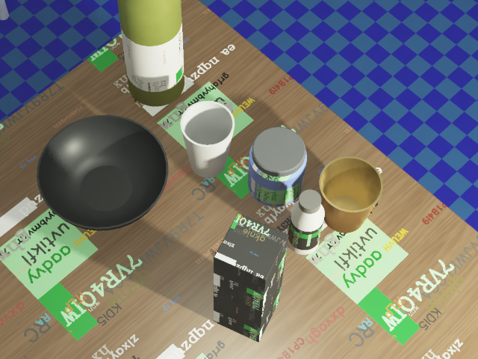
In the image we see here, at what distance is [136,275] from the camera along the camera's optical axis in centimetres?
144.9

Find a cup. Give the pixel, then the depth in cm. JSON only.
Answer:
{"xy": [208, 131], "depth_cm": 151.7}

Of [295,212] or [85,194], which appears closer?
[295,212]

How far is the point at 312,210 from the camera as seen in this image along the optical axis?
4.488 feet

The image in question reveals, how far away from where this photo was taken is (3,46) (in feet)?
8.606

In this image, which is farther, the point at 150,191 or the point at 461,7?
the point at 461,7

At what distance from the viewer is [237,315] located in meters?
1.358

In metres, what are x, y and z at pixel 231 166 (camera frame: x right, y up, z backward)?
(-0.011, 0.020, -1.538)

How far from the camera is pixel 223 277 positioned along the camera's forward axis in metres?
1.269

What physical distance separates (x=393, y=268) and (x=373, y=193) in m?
0.110

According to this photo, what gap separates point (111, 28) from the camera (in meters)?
2.658

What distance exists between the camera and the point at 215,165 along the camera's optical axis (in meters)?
1.492

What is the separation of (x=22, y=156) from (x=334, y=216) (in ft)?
1.557

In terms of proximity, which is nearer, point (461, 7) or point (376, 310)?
point (376, 310)

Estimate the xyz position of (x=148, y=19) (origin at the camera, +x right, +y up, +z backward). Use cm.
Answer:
(-12.3, 21.7, -139.7)

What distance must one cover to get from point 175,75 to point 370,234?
0.372 meters

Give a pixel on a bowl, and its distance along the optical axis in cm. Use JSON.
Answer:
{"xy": [102, 172], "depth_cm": 152.4}

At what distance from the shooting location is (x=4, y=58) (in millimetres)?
2605

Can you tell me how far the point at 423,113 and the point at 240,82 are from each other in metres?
1.046
